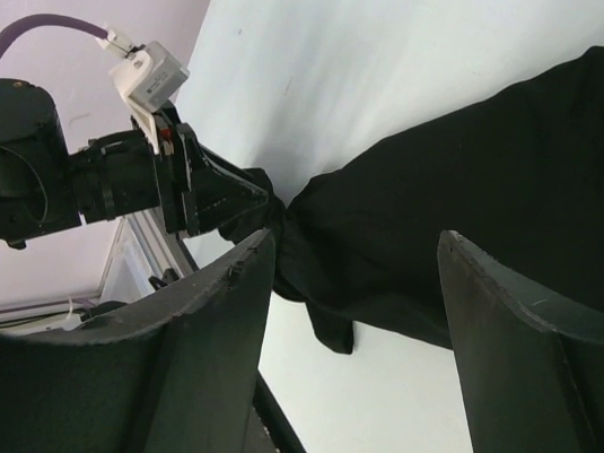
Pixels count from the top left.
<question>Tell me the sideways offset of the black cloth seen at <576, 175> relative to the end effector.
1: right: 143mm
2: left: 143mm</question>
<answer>1</answer>
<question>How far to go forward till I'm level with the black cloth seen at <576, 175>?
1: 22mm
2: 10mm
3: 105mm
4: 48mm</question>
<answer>3</answer>
